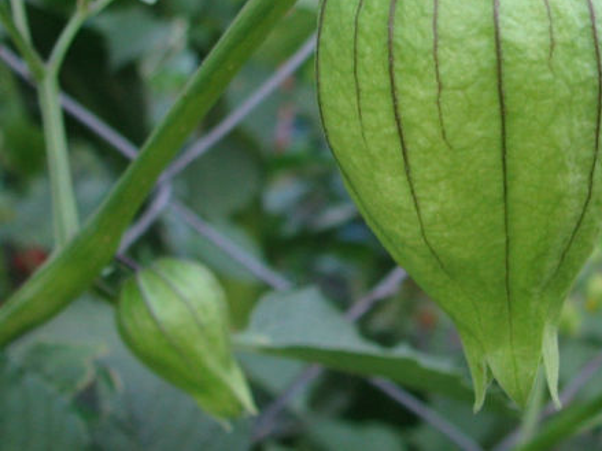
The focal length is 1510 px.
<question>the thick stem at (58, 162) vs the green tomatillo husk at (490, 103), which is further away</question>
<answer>the thick stem</answer>
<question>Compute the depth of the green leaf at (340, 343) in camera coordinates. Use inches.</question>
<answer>approximately 8.1 inches</answer>
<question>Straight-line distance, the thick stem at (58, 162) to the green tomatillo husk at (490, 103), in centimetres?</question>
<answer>approximately 6.6 centimetres</answer>
